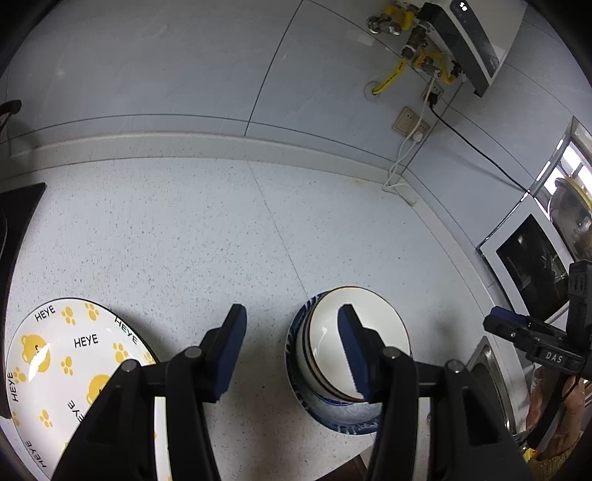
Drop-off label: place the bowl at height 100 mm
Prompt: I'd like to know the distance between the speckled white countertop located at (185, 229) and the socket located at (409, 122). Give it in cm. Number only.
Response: 66.5

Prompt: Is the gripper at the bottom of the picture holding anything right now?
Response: No, its blue-tipped jaws are open with nothing held between them.

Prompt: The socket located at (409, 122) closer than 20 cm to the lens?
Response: no

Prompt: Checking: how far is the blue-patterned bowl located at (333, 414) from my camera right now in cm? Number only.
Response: 18.7

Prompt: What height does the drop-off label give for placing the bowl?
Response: 100 mm

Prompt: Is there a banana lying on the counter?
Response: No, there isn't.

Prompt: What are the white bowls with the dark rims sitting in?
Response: They are sitting in a blue-patterned dish on the countertop.

